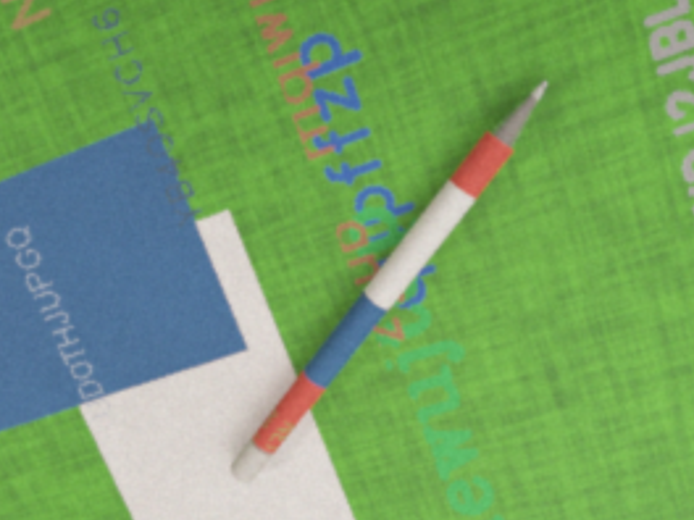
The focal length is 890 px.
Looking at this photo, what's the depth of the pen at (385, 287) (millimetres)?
221

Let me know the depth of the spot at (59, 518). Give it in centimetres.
25.3

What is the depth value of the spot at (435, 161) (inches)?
8.7

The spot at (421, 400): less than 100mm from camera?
No.

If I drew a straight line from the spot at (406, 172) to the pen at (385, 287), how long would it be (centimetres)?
2.9

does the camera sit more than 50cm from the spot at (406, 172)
No.

